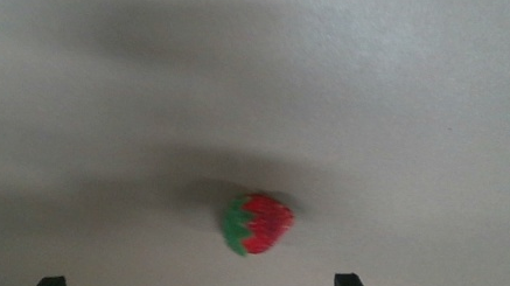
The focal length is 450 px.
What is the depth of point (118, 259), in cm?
25.2
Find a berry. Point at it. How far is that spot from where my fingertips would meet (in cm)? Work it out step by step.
Where the fingertips would meet: at (201, 281), depth ≈ 16.4 cm
Berry: at (258, 225), depth ≈ 21.9 cm
Forward = object depth - fingertip depth = 21.9 - 16.4 = 5.5 cm
Right of the fingertips ≈ 2.4 cm
Down from the fingertips ≈ -0.7 cm
Total distance = sqrt(forward^2 + right^2 + down^2) = sqrt(5.5^2 + 2.4^2 + (-0.7)^2) = 6.0 cm
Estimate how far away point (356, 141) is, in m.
0.23
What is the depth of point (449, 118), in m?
0.23
